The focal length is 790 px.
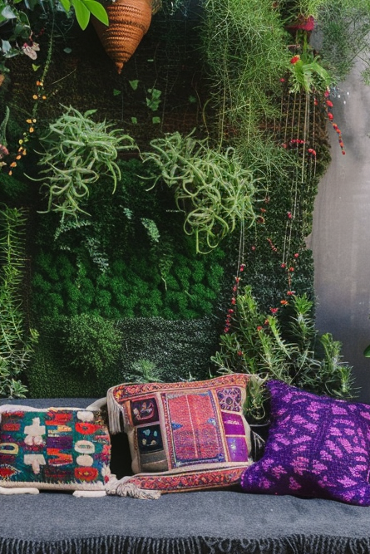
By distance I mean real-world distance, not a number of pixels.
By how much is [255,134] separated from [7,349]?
51.0 inches

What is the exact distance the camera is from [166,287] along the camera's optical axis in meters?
3.20

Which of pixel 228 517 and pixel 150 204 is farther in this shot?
pixel 150 204

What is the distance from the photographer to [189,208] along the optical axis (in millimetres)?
3170

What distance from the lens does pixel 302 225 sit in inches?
130

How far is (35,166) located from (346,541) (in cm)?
181

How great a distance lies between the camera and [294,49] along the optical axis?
3.21 metres

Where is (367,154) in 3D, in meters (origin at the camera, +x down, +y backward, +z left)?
(-0.50, -3.42, -0.75)

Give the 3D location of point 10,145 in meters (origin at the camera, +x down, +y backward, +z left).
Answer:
(-0.52, -3.13, 0.69)

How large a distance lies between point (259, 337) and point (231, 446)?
1.66 feet

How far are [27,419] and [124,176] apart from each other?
1.03 m

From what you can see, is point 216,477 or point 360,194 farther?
point 360,194

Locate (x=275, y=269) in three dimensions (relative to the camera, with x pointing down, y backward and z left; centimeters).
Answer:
(-3, -328, -36)

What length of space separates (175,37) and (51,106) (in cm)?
56

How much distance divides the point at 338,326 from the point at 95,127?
129cm

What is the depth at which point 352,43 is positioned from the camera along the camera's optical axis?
332cm

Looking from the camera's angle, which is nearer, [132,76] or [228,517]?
[228,517]

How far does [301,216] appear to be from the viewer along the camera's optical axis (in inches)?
130

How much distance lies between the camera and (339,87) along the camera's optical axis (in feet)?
11.2

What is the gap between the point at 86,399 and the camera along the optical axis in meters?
3.05

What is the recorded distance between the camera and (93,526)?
7.72 ft
